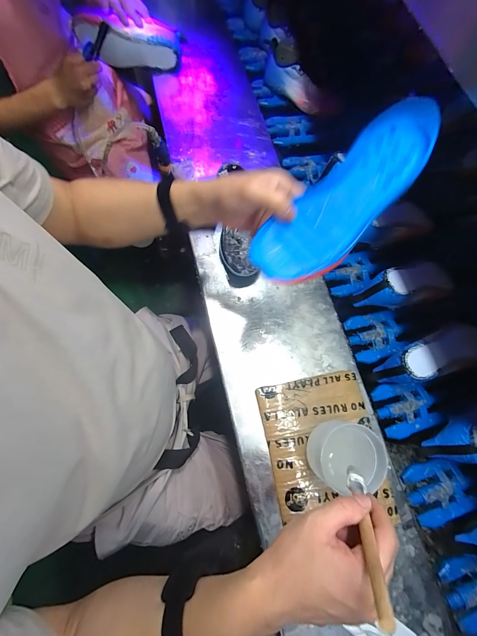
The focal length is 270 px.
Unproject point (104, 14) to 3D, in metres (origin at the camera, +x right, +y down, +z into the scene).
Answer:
(-0.309, -0.701, 0.630)

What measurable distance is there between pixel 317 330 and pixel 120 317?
1.120 feet

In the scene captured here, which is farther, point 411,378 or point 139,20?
point 139,20

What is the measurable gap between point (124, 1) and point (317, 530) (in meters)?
1.06

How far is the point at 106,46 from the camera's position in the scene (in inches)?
25.58

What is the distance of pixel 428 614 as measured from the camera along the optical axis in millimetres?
397

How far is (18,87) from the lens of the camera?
60.8 cm

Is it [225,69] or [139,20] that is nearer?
[139,20]

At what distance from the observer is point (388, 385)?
0.53 metres

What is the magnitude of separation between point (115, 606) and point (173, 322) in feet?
1.54

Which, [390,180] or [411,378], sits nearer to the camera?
[390,180]

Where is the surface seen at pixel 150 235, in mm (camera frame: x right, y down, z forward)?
(-131, -123, 406)

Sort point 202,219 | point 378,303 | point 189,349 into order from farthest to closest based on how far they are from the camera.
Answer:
1. point 189,349
2. point 378,303
3. point 202,219

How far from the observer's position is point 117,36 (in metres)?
0.63

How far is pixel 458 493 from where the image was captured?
18.94 inches

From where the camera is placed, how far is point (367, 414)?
0.47m

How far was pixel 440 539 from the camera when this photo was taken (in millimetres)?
551

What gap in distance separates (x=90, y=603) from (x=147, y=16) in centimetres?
107.2

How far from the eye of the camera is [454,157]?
2.427 ft

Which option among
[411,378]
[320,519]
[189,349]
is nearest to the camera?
[320,519]

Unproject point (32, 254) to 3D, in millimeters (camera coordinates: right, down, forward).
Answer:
(-188, -58, 248)

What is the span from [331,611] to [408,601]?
31.6 cm

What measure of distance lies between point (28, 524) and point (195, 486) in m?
0.40
